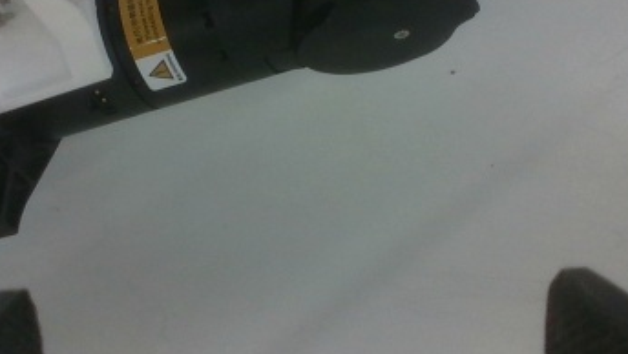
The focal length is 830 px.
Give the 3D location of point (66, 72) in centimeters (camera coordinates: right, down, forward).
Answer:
(-9.3, -3.9, 30.5)

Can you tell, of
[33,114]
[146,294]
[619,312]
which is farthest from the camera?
[146,294]

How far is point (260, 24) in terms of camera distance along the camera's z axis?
29.5cm

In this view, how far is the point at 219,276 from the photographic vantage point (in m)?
0.385

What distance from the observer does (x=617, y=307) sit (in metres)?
0.105

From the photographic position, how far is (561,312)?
11.6 cm

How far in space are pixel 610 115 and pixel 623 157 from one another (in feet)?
0.096

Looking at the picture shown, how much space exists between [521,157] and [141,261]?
0.198 meters

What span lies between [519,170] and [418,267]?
81 millimetres

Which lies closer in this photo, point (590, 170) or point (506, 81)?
point (590, 170)

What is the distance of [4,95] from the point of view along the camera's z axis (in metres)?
0.310

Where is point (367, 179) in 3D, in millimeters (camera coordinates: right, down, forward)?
(27, 1, 420)

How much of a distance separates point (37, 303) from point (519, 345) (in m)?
0.214

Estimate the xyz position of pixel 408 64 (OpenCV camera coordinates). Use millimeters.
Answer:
(54, -65, 477)

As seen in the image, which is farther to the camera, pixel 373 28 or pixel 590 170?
pixel 590 170

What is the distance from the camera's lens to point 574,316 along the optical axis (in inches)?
4.39

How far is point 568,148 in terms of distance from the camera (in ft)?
1.429

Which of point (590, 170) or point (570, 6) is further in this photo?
point (570, 6)

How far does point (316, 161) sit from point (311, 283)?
7.4 cm

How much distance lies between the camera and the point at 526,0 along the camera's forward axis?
0.510 m

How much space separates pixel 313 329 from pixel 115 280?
9.5 cm

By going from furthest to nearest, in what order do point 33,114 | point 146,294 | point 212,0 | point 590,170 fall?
point 590,170
point 146,294
point 33,114
point 212,0

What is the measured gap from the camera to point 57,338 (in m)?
0.364
